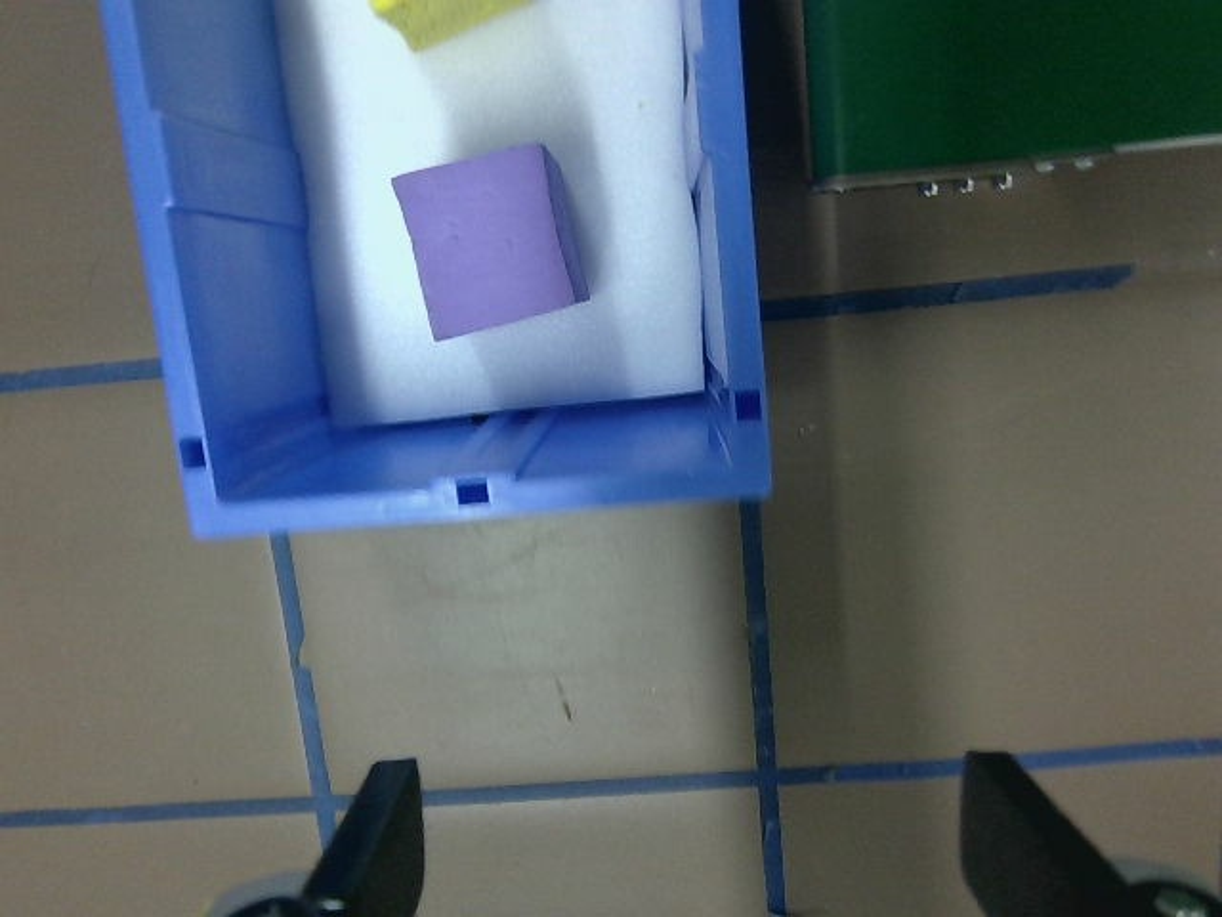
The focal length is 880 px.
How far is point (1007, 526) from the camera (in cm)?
42.9
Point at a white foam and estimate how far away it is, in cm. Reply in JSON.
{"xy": [569, 75], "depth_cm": 37.4}
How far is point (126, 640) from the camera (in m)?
0.468
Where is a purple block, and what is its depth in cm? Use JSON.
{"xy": [489, 228], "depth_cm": 33.9}
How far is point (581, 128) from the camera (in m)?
0.378
